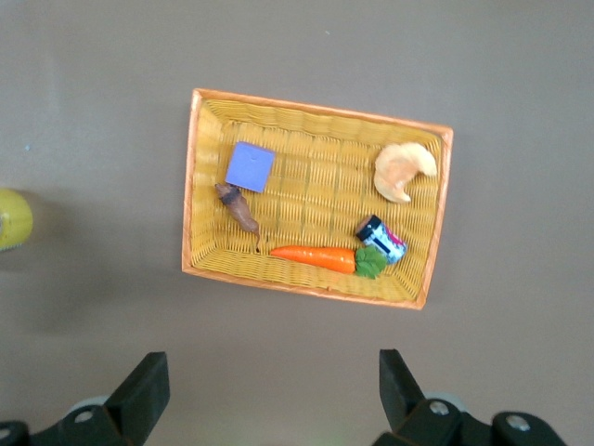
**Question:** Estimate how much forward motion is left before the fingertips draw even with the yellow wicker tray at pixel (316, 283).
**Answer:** Along the tool axis, the yellow wicker tray sits beyond the tool tip by 40.8 centimetres.

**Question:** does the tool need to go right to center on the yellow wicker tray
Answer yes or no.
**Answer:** yes

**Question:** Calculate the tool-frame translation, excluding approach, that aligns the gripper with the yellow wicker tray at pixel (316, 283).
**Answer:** The sideways and vertical offset from the gripper's axis to the yellow wicker tray at pixel (316, 283) is 4.2 centimetres to the right and 8.3 centimetres down.

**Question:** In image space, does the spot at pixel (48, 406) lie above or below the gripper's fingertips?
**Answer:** In the image, the spot at pixel (48, 406) is below the gripper's fingertips.

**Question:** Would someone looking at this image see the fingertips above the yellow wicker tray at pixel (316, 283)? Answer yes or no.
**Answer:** No.

